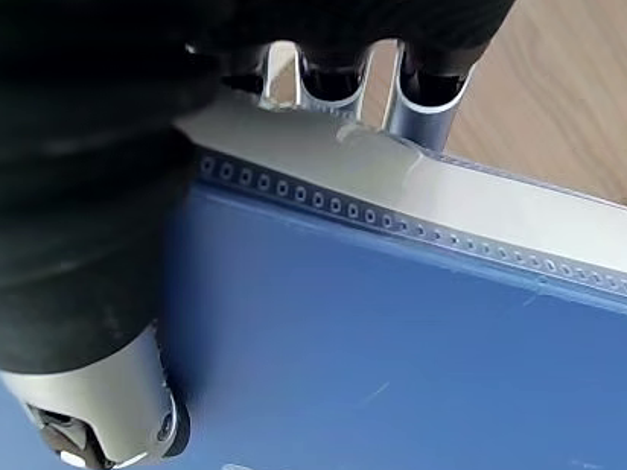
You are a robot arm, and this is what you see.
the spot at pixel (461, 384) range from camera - 109 mm.
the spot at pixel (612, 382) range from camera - 117 mm.
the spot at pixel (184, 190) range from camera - 72 mm.
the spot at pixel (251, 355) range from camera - 99 mm.
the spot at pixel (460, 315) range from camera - 97 mm.
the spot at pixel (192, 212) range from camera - 79 mm.
